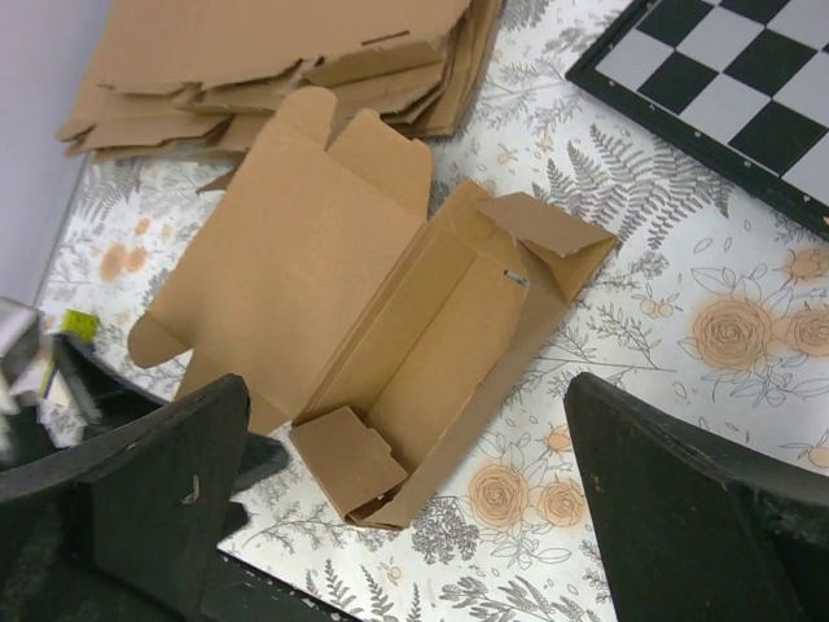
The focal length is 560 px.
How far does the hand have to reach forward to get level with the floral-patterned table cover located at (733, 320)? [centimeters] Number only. 12.5
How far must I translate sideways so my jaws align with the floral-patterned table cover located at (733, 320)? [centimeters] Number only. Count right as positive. 19.0
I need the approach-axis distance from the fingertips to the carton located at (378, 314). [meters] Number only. 0.169
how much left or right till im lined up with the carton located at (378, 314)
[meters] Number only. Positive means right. -0.021
